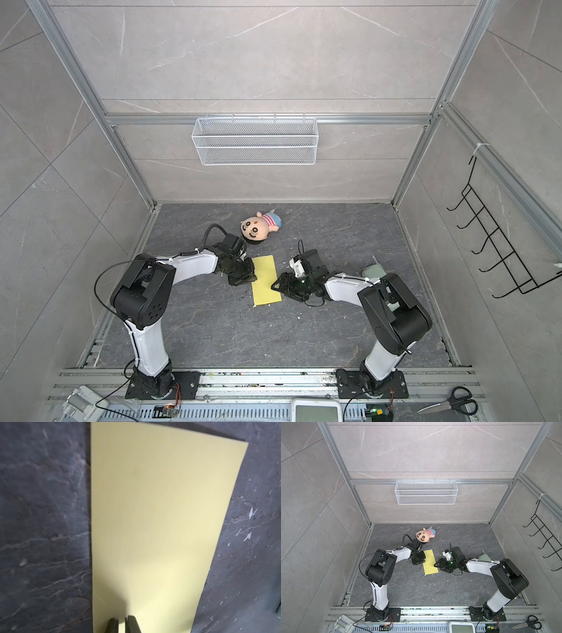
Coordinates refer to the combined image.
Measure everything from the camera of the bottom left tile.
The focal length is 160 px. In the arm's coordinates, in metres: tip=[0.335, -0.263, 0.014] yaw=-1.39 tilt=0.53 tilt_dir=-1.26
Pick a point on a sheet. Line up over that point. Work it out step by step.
Sheet: pixel (154, 517)
Spot straight below the gripper: (116, 623)
Error right in the picture ≈ 0.020 m
Error up in the picture ≈ 0.059 m
Picture right, in the arm's axes = (cos(yaw), sin(yaw)) = (cos(-1.39), sin(-1.39)) = (0.180, -0.984)
Picture up, in the arm's axes = (-sin(yaw), cos(yaw)) = (0.984, 0.180)
Move = error right × picture right + error up × picture up = 0.020 × (0.180, -0.984) + 0.059 × (0.984, 0.180) = (0.062, -0.009) m
Target = tip + move = (0.335, -0.263) + (0.062, -0.009) = (0.397, -0.272) m
Length of the move = √(0.062² + (-0.009)²) = 0.063 m
Already lined up (within 0.02 m)? 0.063 ≥ 0.02, so no
